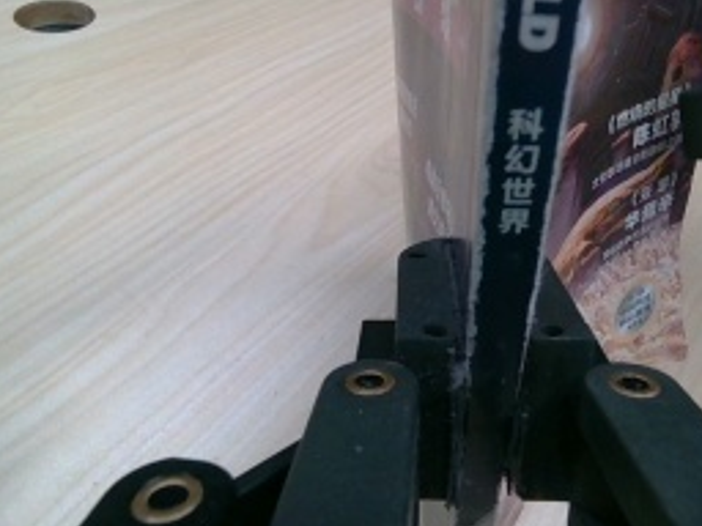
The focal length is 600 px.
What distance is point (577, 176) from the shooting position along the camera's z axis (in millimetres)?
180

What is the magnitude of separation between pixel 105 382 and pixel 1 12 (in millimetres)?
319

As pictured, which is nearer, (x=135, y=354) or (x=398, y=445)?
(x=398, y=445)

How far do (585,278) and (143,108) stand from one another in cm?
27.9

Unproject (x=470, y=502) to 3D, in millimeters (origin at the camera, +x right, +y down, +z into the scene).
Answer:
(18, 35, 86)

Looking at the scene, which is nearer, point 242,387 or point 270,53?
point 242,387

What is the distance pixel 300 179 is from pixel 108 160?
0.332ft

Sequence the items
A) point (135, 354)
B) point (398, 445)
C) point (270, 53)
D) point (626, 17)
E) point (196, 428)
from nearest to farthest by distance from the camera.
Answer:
point (398, 445)
point (626, 17)
point (196, 428)
point (135, 354)
point (270, 53)

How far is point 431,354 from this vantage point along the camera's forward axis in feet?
0.266

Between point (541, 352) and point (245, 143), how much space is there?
0.300 m

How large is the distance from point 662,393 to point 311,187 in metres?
0.276

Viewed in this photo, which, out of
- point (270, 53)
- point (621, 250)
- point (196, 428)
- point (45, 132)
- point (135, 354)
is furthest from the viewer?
point (270, 53)

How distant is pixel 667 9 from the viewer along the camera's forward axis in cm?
17.1

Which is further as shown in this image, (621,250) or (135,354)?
(135,354)

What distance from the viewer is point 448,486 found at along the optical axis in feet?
0.281

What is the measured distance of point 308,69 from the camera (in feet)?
1.359

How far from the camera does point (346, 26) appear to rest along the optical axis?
46.6cm

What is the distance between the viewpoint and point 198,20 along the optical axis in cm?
44.9

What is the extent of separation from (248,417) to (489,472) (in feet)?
0.549

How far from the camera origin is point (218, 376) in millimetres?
248

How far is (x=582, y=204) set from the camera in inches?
7.38

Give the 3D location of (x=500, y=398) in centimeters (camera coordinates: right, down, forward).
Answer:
(1.9, 1.7, 7.5)

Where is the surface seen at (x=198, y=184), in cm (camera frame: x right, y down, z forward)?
(-7.9, -4.1, 32.5)
